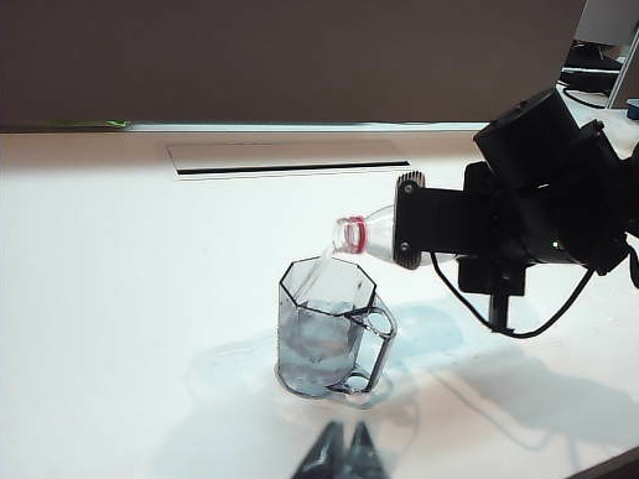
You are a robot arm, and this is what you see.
Tell me: which way should the gripper move sideways to avoid the mug, left or right?
Right.

Work out the camera-relative left/right, up/down and forward/back move that takes the bottle @ (368,235) to the spot where the mug @ (330,301) is.
1.4 inches left; 2.4 inches down; 1.2 inches forward.

